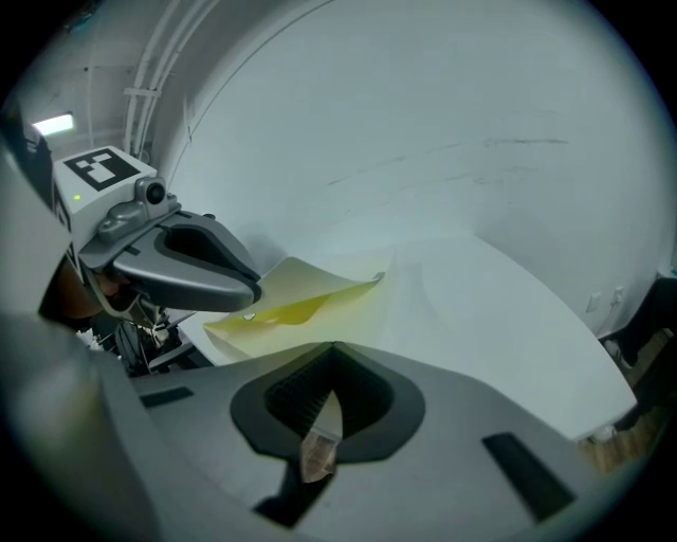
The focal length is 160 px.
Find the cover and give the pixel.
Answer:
[306, 297]

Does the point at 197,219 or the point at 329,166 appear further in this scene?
the point at 329,166

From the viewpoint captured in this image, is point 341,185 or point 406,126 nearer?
point 406,126

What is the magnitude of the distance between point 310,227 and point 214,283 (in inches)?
27.20

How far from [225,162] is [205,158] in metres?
0.355

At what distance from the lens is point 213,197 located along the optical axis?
3.377 ft

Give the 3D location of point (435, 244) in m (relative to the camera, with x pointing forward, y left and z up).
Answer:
(0.479, -0.327, 0.074)

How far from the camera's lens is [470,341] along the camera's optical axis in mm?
139

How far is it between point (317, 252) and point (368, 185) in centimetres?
38.6

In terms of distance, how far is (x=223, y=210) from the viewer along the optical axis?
1.014 metres

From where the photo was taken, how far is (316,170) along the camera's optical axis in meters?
0.625

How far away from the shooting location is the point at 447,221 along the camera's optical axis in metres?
0.488

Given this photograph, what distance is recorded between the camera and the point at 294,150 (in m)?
0.629

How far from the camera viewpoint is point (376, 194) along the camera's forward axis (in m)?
0.564

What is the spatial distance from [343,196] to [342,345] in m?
0.620

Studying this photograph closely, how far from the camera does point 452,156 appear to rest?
1.313 feet

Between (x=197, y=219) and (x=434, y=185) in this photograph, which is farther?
(x=434, y=185)

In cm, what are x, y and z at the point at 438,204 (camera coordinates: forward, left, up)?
(48.2, -35.4, 21.5)
